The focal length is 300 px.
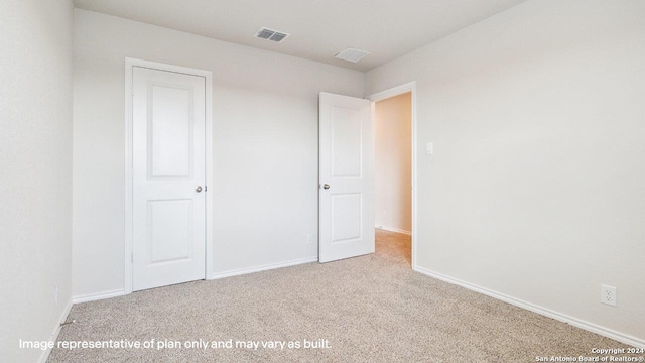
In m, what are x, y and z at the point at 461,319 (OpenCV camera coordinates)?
(1.03, 1.03, 2.27)

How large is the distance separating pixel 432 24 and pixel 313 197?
2.22 m

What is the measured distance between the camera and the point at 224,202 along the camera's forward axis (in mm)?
3195

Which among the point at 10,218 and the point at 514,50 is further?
the point at 514,50

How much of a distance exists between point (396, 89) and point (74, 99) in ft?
10.5

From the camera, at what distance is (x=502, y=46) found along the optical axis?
260 cm

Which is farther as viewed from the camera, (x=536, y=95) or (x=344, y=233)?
(x=344, y=233)

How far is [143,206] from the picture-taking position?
281cm

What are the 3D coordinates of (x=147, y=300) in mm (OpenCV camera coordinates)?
(-1488, 1016, 2592)

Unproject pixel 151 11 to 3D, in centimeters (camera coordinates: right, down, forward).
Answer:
(-146, -145, 260)

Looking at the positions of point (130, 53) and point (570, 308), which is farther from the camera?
point (130, 53)

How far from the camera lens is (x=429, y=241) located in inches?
130

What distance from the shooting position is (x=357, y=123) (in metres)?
3.99

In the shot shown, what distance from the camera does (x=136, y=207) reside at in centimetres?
278

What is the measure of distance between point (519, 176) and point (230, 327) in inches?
99.9

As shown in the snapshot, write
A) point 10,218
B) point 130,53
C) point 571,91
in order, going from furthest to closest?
point 130,53 > point 571,91 > point 10,218

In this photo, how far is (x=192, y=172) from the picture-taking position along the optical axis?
3025 millimetres

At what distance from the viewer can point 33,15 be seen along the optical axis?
63.6 inches

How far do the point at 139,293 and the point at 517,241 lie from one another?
331 centimetres

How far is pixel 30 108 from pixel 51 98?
432 millimetres

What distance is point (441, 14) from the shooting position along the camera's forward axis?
2.65 m

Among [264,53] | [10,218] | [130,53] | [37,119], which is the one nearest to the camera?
[10,218]

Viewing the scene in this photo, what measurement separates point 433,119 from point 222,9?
2.27 m
